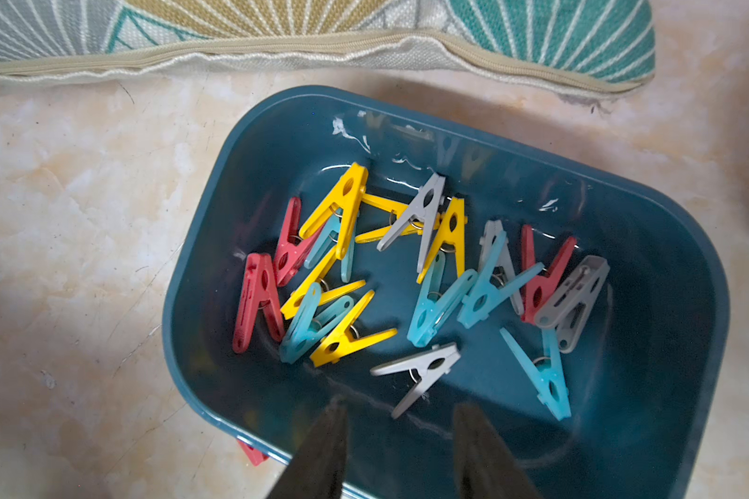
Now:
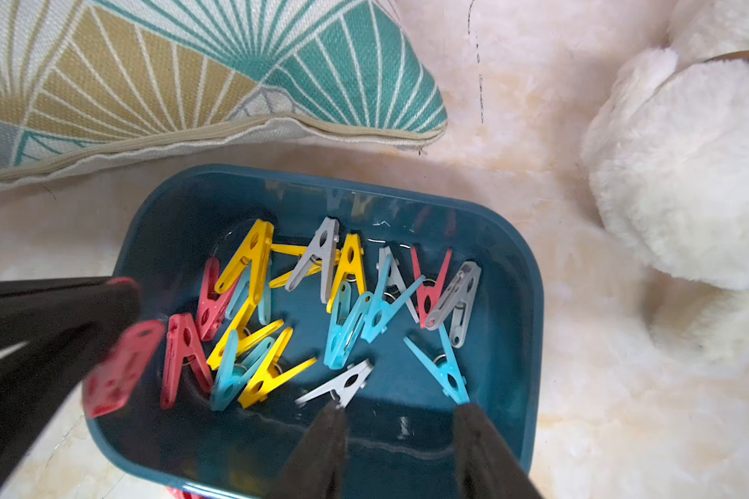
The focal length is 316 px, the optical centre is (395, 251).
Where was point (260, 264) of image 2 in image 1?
[351, 215]
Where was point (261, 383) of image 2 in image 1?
[336, 344]
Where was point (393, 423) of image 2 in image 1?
hidden
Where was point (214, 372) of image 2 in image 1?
[287, 322]
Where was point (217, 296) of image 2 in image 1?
[298, 240]
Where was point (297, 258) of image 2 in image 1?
[391, 215]
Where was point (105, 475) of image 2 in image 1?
[168, 399]
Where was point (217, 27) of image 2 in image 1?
out of view
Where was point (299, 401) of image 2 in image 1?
[374, 373]
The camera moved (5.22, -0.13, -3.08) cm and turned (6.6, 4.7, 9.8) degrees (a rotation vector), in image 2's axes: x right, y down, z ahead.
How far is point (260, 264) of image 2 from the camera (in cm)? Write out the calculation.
In image 1: (351, 215)
Lens distortion: small
With the camera's turn undone = (351, 215) rotated by (-6.6, -4.7, -9.8) degrees = (322, 261)
Parallax in x = 322 − 260 = 62 px
Pixels from centre = 322 − 395 = -73 px
Depth = (focal length × move right − pixels from centre × move ahead) ÷ parallax = (316 × 5.22 − (-73) × (-3.08)) ÷ 62 = (1649.52 − 224.84) ÷ 62 = 1424.68 ÷ 62 = 23.0 cm
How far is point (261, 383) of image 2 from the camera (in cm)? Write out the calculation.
In image 1: (336, 344)
Lens distortion: small, but non-square pixels can throw off triangulation
Depth ≈ 22.7 cm
